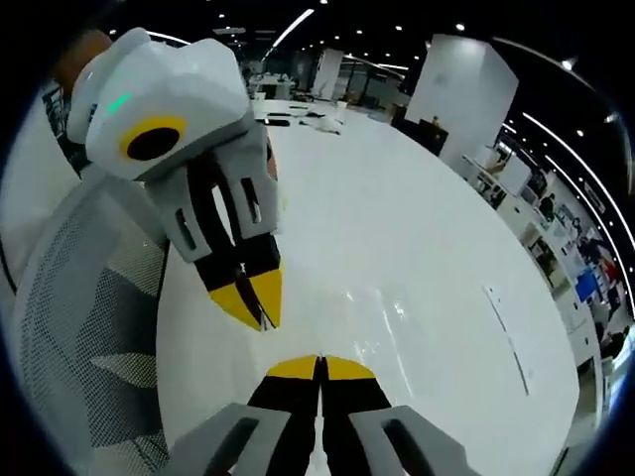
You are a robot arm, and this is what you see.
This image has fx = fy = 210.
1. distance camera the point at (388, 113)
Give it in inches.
177.0in
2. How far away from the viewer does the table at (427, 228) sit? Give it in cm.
43.3cm
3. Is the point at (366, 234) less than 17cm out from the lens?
no
